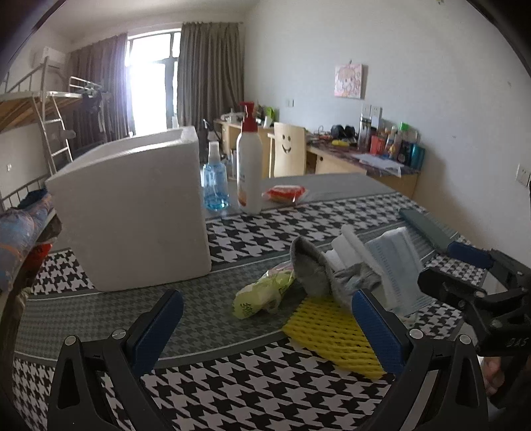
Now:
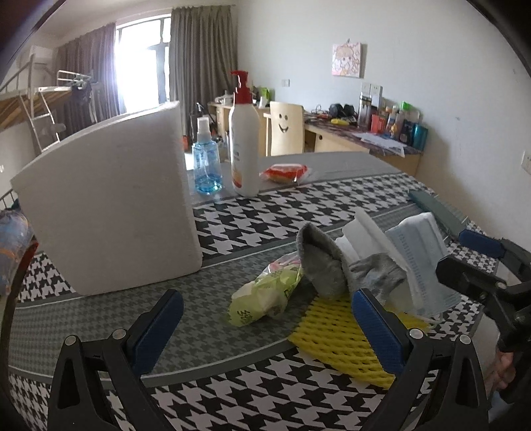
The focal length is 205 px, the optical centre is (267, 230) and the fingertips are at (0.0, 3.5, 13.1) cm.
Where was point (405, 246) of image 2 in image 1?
[381, 255]
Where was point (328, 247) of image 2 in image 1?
[315, 256]
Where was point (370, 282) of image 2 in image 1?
[351, 285]
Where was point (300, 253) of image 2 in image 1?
[293, 260]
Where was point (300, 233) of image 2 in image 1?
[293, 244]
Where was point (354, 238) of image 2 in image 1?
[340, 250]
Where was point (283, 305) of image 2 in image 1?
[277, 300]
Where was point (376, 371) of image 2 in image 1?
[356, 359]
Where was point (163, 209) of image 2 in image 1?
[184, 221]
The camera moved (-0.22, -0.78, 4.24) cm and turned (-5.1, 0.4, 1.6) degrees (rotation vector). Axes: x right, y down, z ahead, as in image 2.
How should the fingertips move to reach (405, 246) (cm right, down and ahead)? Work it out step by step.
In image 1: (381, 255)
Lens distortion: too large to triangulate
Depth ≈ 14.5 cm
Right of the camera ≈ 11.7 cm
Down from the camera ≈ 1.3 cm
From the fingertips = (right, down, depth) − fingertips = (11.7, 1.3, 14.5) − (0.0, 3.5, 13.1) = (11.7, -2.2, 1.4) cm
Between the fingers? no
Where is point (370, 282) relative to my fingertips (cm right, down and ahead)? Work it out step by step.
In image 1: (351, 285)
Lens distortion: too large to triangulate
Depth ≈ 16.1 cm
Right of the camera ≈ 9.1 cm
Down from the camera ≈ 4.6 cm
From the fingertips = (right, down, depth) − fingertips = (9.1, 4.6, 16.1) − (0.0, 3.5, 13.1) = (9.1, 1.1, 3.0) cm
Between the fingers? no
